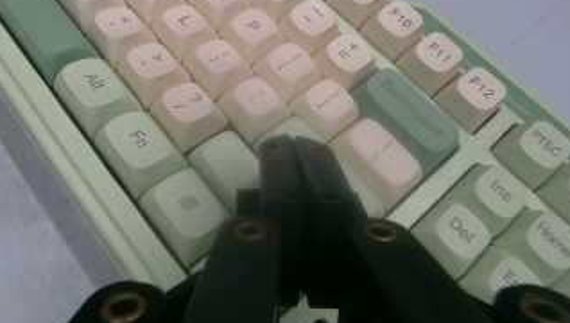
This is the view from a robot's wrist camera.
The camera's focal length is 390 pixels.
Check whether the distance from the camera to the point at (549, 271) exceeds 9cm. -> Yes
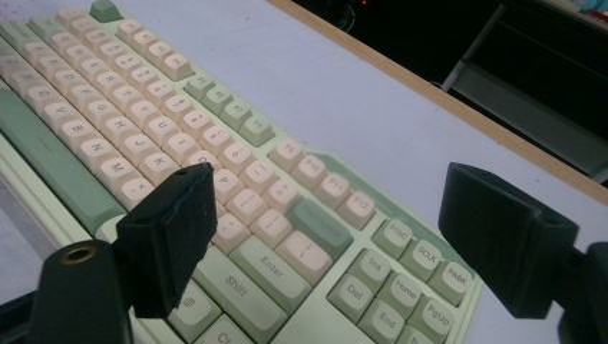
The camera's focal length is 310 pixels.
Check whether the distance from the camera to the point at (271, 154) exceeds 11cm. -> Yes
